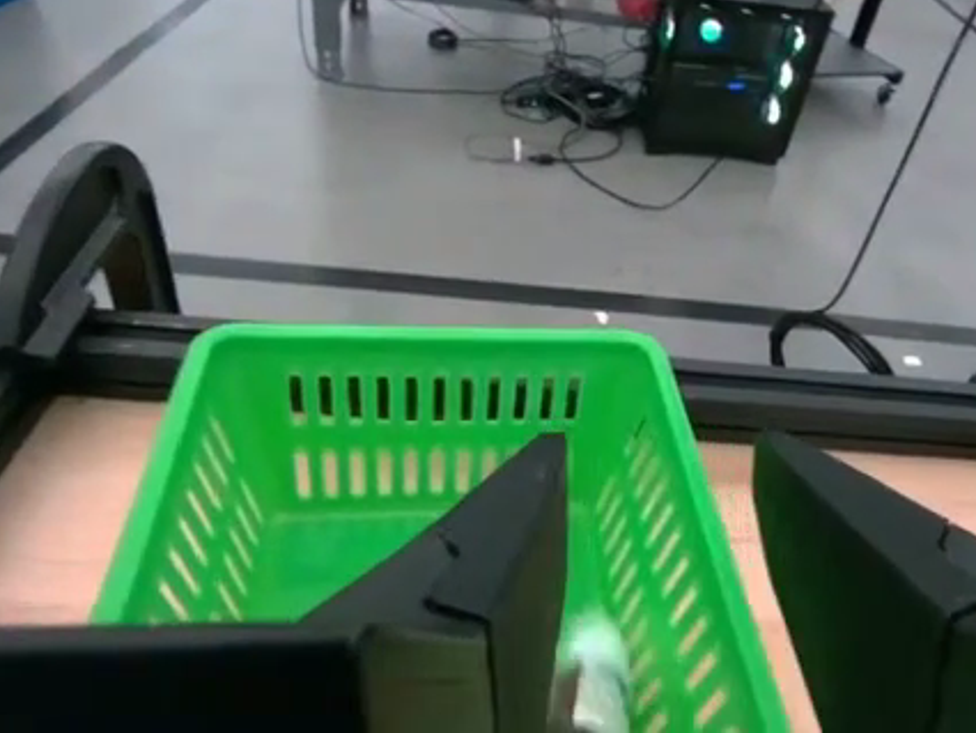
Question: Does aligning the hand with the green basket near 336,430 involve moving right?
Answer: no

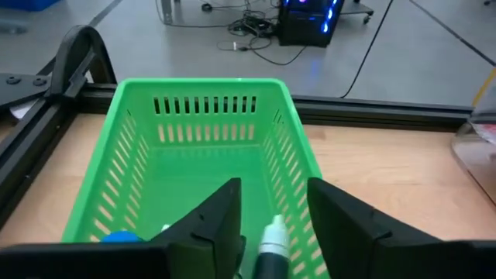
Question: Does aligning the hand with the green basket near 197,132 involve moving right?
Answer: no

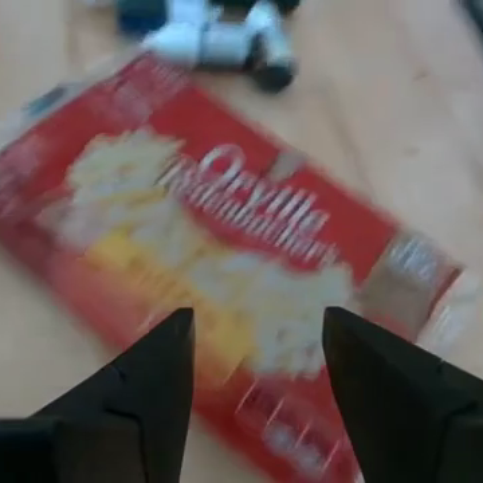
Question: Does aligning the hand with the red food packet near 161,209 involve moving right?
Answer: no

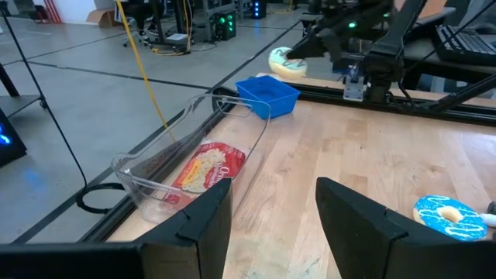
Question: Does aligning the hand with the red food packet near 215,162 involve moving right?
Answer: no

